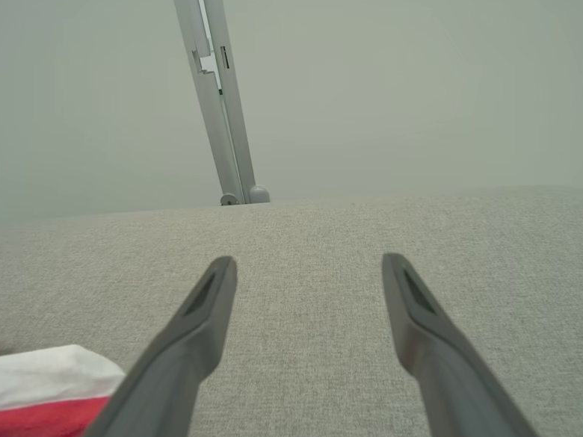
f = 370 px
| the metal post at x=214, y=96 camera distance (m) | 0.662 |
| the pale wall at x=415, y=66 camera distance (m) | 0.618 |
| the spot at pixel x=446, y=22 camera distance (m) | 0.582 |
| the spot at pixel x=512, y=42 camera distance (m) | 0.587 |
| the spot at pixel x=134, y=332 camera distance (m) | 0.251 |
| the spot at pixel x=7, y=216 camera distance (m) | 0.811 |
